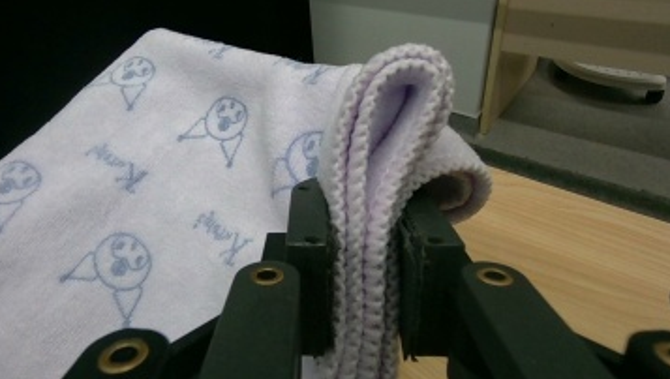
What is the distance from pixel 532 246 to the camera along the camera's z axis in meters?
0.373

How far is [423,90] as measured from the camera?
87mm

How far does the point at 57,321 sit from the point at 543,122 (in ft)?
5.539

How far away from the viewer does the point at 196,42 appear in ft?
0.525

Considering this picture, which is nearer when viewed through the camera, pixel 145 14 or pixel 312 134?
pixel 312 134

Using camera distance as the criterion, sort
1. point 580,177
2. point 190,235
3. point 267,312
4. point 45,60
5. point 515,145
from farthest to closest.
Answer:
point 515,145 > point 580,177 > point 45,60 > point 190,235 > point 267,312

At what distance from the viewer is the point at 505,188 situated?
1.424 ft

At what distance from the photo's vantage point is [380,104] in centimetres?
8.8

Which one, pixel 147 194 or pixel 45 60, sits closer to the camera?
pixel 147 194

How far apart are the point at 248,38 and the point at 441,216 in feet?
4.356

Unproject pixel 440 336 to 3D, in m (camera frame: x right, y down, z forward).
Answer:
(0.020, 0.028, 0.080)

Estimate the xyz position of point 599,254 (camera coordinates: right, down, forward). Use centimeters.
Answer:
(23.0, 5.6, 36.1)

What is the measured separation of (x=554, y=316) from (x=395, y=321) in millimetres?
34

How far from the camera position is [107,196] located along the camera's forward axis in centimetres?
12.7

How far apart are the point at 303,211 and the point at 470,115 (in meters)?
1.515

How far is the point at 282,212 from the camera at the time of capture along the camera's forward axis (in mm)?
109

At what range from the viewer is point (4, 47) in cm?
78.5

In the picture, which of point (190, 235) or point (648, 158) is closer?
point (190, 235)

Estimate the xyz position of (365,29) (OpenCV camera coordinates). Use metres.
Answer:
(0.108, -0.581, 1.472)

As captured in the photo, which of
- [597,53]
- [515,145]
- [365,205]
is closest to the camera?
[365,205]

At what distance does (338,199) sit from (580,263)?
0.345m

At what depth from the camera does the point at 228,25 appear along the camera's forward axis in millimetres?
1205

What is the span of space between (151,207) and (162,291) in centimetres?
3.0
